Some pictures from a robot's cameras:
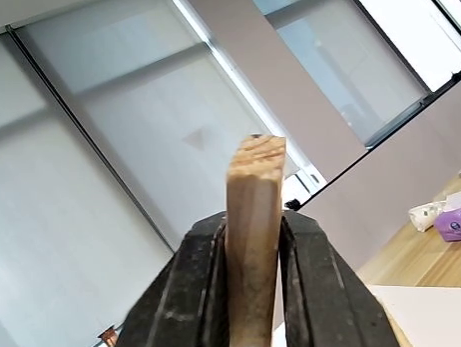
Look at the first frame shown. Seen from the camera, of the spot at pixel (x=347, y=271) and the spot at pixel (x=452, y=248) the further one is the spot at pixel (x=452, y=248).
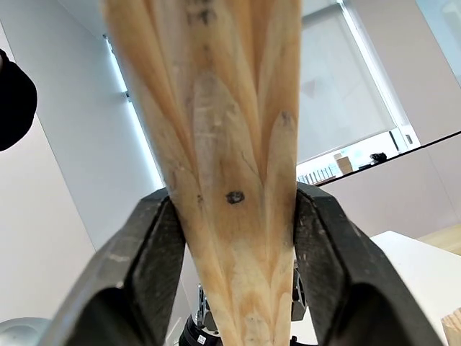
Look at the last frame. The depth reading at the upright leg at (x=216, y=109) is 2.3 in.
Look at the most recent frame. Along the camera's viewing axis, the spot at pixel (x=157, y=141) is 2.5 in out.
